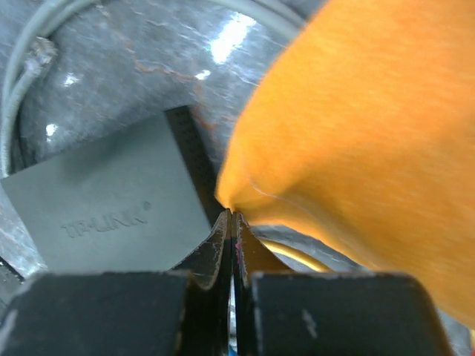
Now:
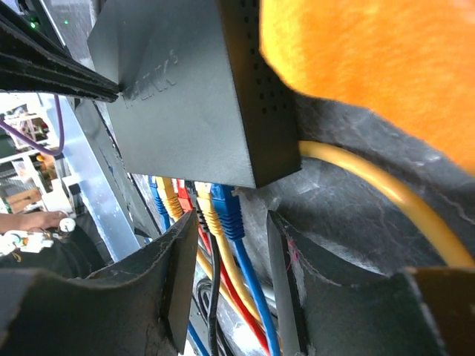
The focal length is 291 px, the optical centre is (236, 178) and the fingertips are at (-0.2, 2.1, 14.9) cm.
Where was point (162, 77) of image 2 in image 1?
[128, 217]
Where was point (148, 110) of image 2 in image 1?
[109, 238]
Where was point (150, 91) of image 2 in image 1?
[111, 225]
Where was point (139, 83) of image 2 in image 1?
[94, 219]
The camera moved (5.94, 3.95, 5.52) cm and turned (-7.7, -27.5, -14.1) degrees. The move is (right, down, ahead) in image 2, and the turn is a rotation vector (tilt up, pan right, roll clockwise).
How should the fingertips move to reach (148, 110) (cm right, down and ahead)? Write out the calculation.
Match in image 1: (109, 238)
Lens distortion: small
With the camera's turn undone = (109, 238) rotated by (7.7, 27.5, 14.1) degrees = (251, 181)
Disparity in x = 251 - 148 = 103 px
Pixels from centre = 251 - 236 = 15 px
Depth = (focal length × move right - pixels from centre × move ahead) / disparity = (291 × 5.94 - 15 × 5.52) / 103 = (1728.54 - 82.8) / 103 = 1645.74 / 103 = 16.0 cm
Right of the camera = (x - centre x) × depth / focal length = (148 - 236) × 16.0 / 291 = -4.8 cm
Down from the camera = (y - centre y) × depth / focal length = (110 - 178) × 16.0 / 291 = -3.7 cm
Offset = (right, down, depth) - fingertips = (-4.8, -3.7, 16.0) - (-0.2, 2.1, 14.9) = (-4.6, -5.8, 1.1) cm
Between the fingers? no
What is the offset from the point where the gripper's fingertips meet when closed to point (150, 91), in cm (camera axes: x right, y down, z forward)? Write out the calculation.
Match in image 1: (111, 225)
Lens distortion: small
With the camera's turn undone = (111, 225) rotated by (7.7, 27.5, 14.1) degrees = (255, 170)
Disparity in x = 255 - 150 = 105 px
Pixels from centre = 255 - 236 = 19 px
Depth = (focal length × move right - pixels from centre × move ahead) / disparity = (291 × 5.94 - 19 × 5.52) / 105 = (1728.54 - 104.88) / 105 = 1623.66 / 105 = 15.5 cm
Right of the camera = (x - centre x) × depth / focal length = (150 - 236) × 15.5 / 291 = -4.6 cm
Down from the camera = (y - centre y) × depth / focal length = (91 - 178) × 15.5 / 291 = -4.6 cm
Offset = (right, down, depth) - fingertips = (-4.6, -4.6, 15.5) - (-0.2, 2.1, 14.9) = (-4.4, -6.7, 0.6) cm
Between the fingers? no
